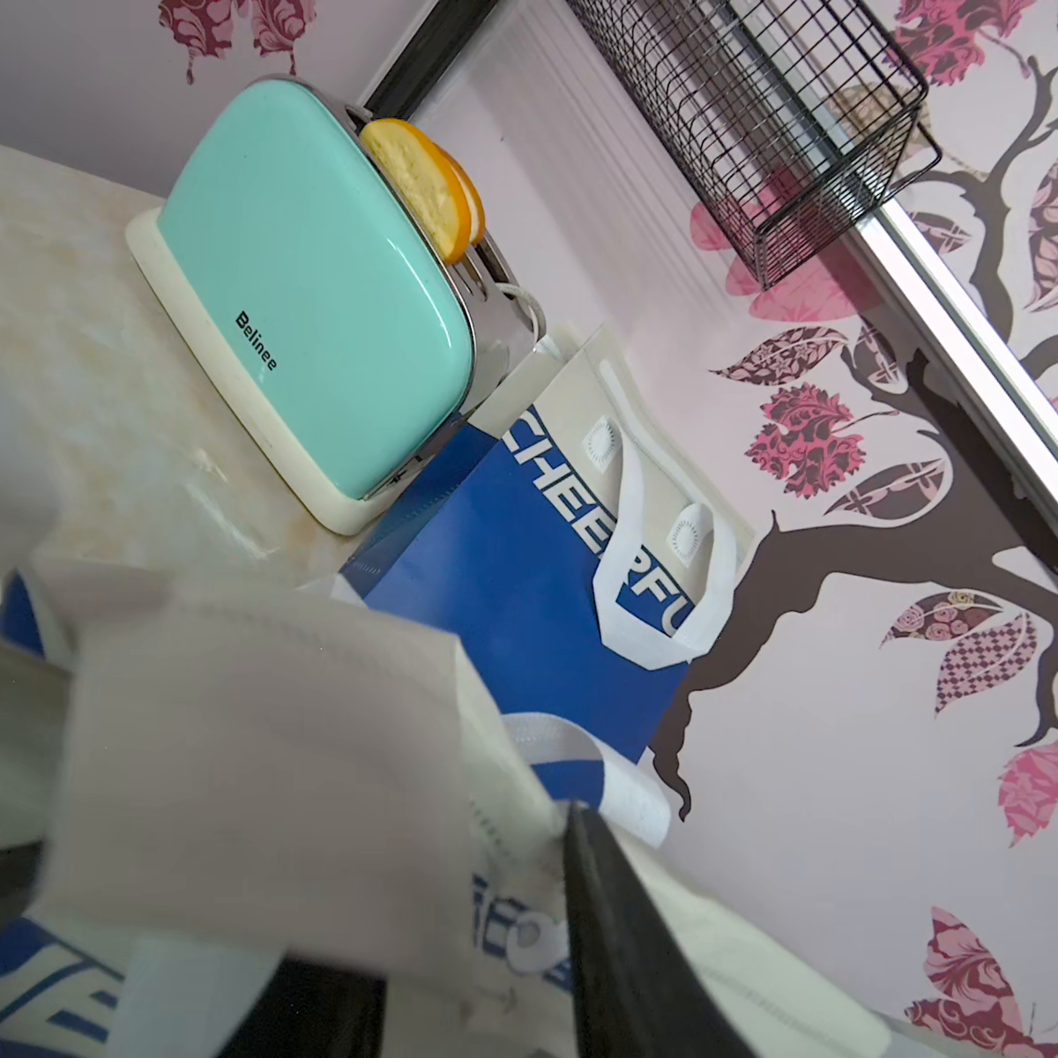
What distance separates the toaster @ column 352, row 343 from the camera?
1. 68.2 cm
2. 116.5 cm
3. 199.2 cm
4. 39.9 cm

4

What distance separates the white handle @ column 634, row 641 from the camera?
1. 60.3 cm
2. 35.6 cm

2

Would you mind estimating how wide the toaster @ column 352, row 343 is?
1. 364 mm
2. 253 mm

2

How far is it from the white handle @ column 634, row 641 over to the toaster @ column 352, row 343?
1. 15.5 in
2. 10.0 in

2

